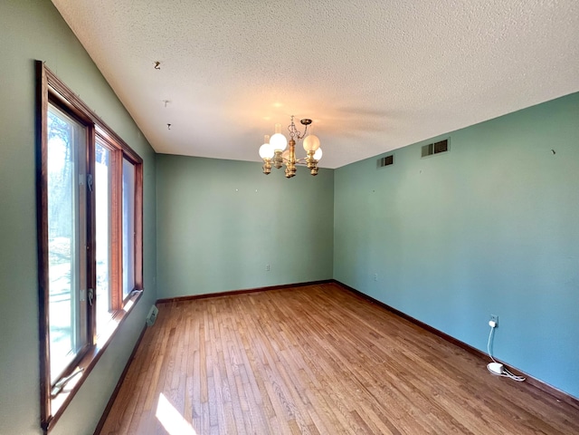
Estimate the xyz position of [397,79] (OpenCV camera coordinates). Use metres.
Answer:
(0.78, -1.00, 1.70)

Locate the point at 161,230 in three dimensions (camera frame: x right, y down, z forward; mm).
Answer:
(-2141, 219, 3920)

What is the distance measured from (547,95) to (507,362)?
2.47 metres

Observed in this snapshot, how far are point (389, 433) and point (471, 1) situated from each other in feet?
8.36

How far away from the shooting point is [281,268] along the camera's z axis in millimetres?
4715

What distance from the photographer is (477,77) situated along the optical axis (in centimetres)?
167

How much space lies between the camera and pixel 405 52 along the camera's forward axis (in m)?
1.41

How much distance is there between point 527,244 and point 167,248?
4.64m

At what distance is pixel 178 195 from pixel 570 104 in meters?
4.72

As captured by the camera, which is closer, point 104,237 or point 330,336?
point 104,237

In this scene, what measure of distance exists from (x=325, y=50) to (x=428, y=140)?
92.9 inches

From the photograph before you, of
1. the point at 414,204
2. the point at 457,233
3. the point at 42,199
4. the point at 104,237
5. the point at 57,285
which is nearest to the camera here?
the point at 42,199

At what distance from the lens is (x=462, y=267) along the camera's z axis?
2.72 m

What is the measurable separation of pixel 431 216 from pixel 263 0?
299cm

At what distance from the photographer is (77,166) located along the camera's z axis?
1.53m

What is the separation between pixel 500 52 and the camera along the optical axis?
141 centimetres

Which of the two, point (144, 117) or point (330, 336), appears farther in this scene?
point (330, 336)

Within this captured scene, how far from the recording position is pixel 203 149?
12.0ft

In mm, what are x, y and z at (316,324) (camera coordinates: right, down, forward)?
(367, 1473, 3221)

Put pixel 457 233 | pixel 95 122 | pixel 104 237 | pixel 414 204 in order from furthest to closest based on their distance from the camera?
pixel 414 204, pixel 457 233, pixel 104 237, pixel 95 122

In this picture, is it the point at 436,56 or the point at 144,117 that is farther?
the point at 144,117

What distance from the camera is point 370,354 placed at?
2545 millimetres

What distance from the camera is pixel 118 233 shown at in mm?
2273
